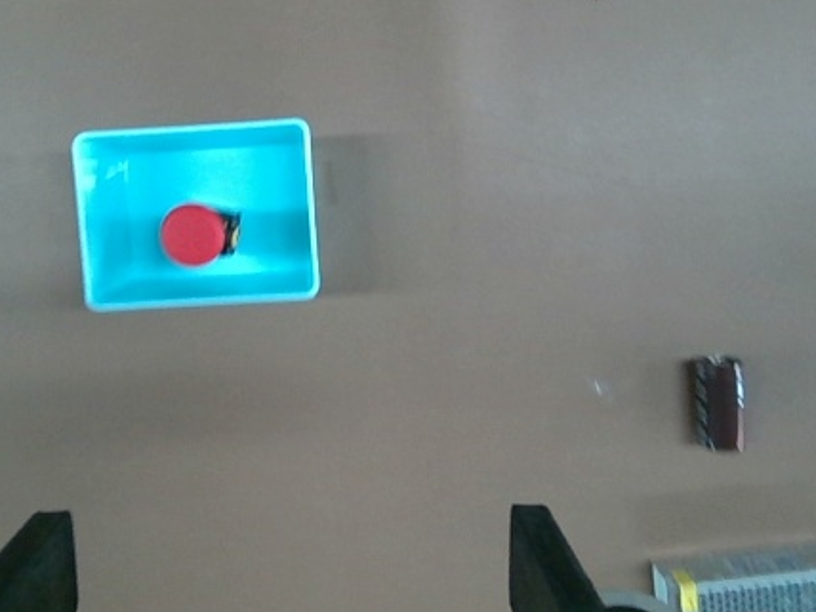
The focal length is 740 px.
Query: How far forward along the tool axis does the red button sit relative to the gripper's fingertips (inches)? Digits only.
Result: 11.0
Query: left/right distance from the fingertips to the red button
Answer in inches. Digits only. Count right as positive.
Result: -3.2
Query: To aim straight at the red button, how far up or down in the gripper's own frame should the gripper travel (inches)? Digits only. Use signs: + is down.
Result: -1.8
